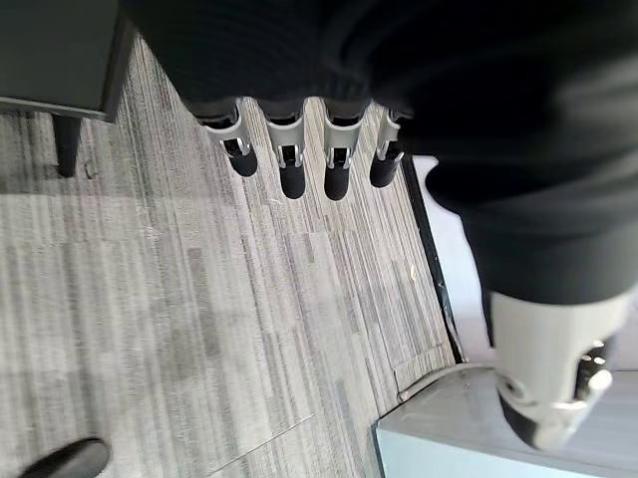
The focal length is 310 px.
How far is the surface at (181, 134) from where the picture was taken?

approx. 72.2 cm

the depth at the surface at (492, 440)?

approx. 67.9 cm

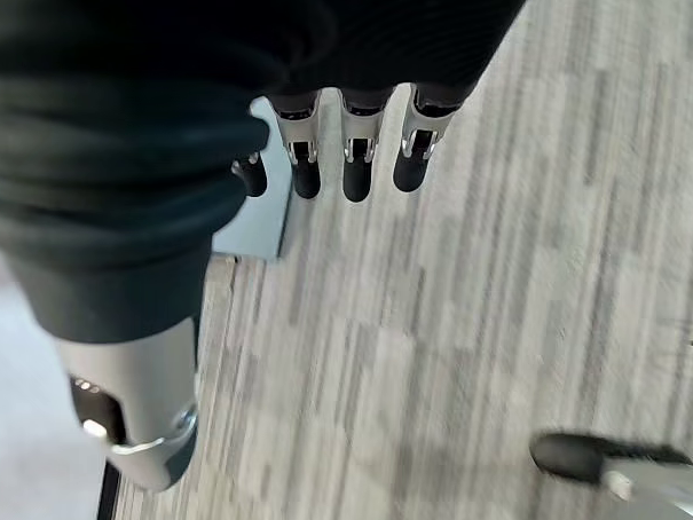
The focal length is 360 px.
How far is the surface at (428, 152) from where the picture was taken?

approx. 16.3 cm

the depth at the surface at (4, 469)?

approx. 81.7 cm

